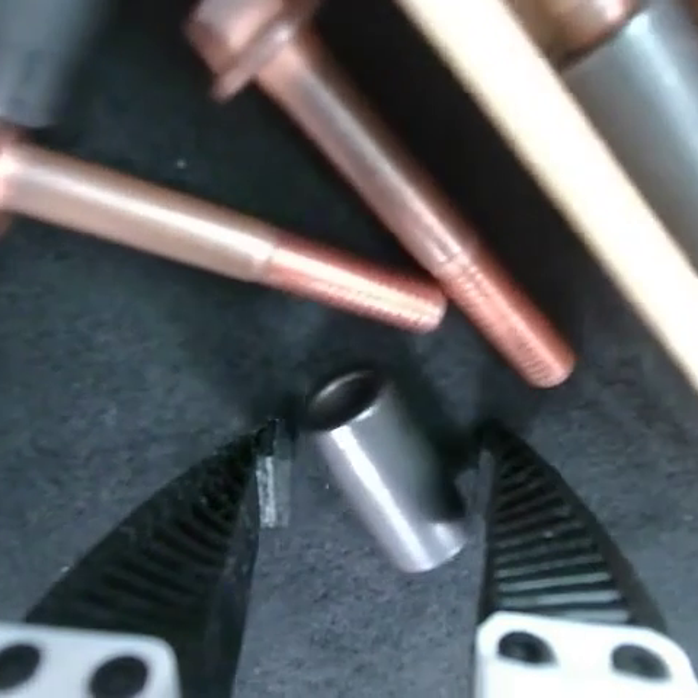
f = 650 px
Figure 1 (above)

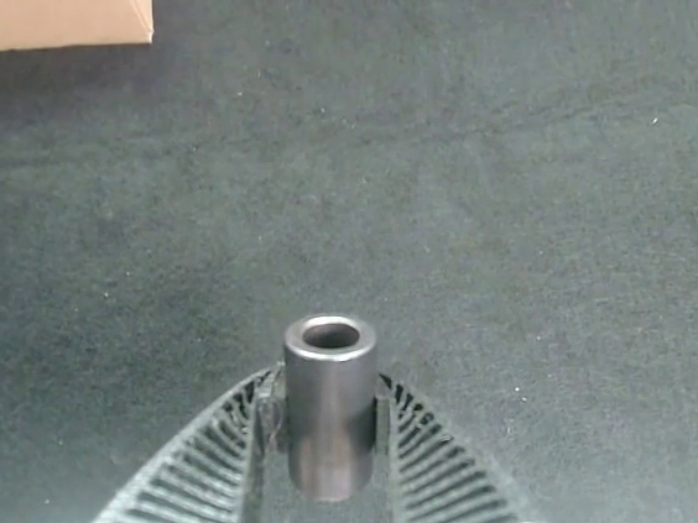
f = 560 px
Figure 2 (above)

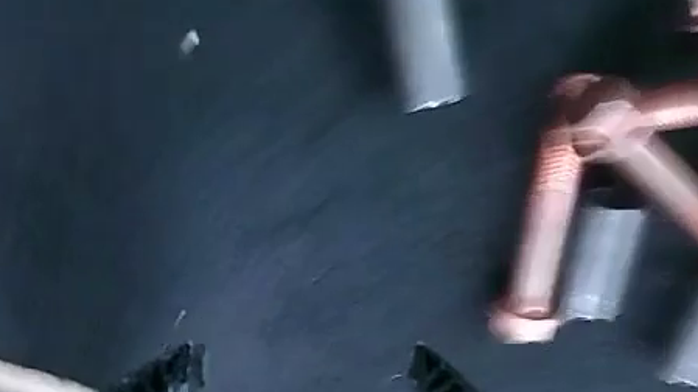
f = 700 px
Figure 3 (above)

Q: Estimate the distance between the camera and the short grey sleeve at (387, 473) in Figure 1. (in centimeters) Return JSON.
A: {"result_cm": 12.2}
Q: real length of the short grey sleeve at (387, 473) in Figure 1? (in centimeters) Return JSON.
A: {"result_cm": 4.3}
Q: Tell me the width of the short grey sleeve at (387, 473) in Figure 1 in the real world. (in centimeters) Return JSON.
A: {"result_cm": 2.0}
